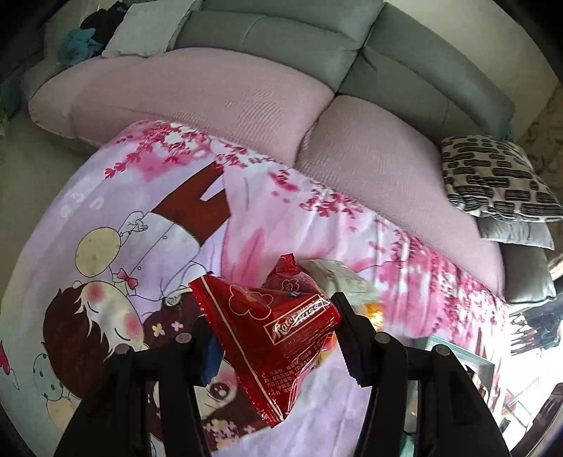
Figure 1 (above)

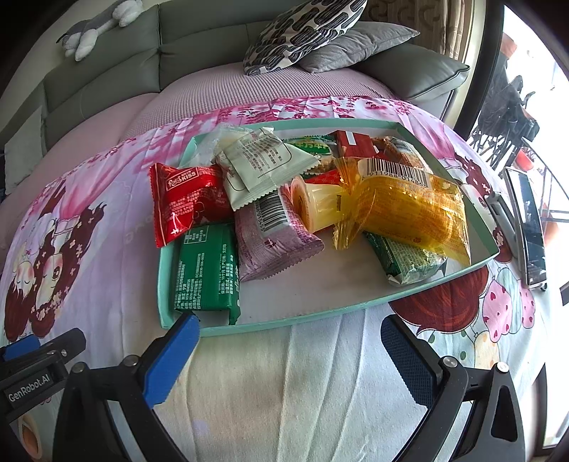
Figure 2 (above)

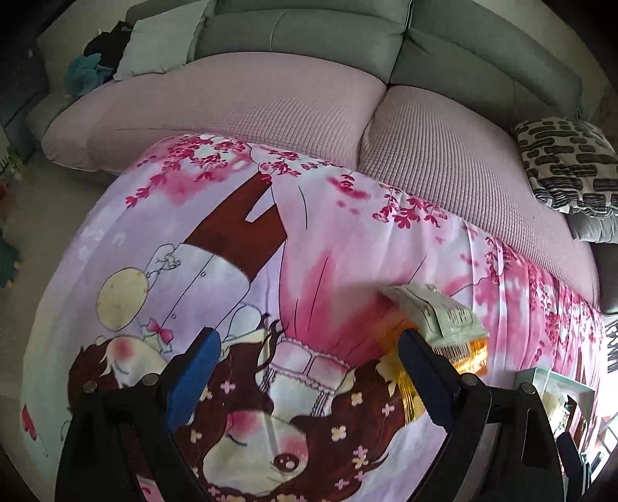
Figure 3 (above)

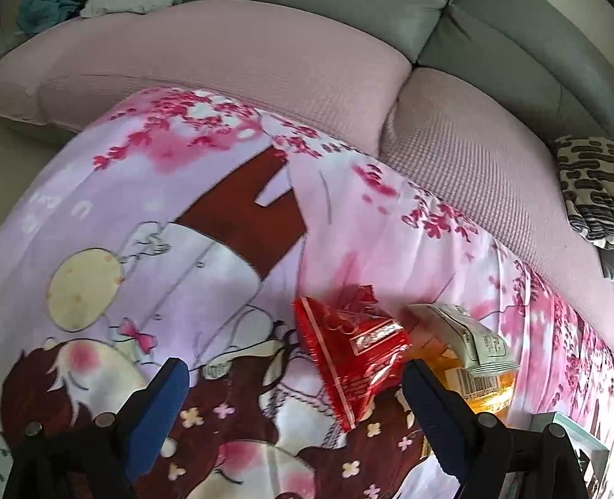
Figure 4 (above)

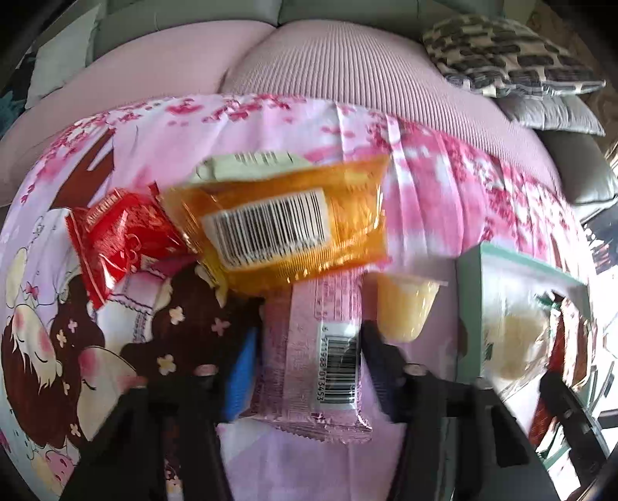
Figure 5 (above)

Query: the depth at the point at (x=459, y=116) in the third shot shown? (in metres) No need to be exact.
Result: 0.42m
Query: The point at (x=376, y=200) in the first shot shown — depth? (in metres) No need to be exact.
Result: 0.35m
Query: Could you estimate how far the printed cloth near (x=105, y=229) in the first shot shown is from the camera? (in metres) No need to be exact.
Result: 0.19m
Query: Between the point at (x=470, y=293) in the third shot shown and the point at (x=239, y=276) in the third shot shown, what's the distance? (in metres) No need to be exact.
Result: 0.23m
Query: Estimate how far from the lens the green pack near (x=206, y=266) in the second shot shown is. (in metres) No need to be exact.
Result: 0.14m
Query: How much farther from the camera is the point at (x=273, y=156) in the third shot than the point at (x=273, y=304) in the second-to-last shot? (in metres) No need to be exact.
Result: 0.09m
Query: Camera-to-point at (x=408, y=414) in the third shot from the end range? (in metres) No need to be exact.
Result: 0.16m
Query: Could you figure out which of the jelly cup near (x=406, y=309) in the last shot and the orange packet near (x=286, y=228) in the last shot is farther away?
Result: The jelly cup
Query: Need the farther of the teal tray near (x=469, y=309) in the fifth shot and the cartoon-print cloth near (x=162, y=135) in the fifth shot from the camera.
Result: The cartoon-print cloth
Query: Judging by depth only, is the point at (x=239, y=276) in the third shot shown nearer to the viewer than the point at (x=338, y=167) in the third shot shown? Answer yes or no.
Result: Yes
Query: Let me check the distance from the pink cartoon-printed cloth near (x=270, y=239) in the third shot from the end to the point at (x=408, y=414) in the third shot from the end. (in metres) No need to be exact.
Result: 0.19m
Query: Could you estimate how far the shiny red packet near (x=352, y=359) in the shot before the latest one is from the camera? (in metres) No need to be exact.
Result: 0.13m
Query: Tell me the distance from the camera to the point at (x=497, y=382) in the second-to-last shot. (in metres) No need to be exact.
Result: 0.14m
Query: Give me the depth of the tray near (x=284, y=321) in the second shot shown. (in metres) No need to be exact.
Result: 0.13m
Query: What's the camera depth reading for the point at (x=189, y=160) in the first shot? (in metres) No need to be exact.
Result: 0.27m
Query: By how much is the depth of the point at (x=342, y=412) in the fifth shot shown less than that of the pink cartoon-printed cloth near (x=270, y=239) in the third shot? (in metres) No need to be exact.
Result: 0.12m
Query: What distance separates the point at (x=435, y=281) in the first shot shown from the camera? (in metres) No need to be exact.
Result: 0.30m
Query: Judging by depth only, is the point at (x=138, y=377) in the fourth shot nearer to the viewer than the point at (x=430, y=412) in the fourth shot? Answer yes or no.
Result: No
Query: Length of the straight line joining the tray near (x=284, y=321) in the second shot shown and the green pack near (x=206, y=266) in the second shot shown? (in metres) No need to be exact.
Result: 0.06m
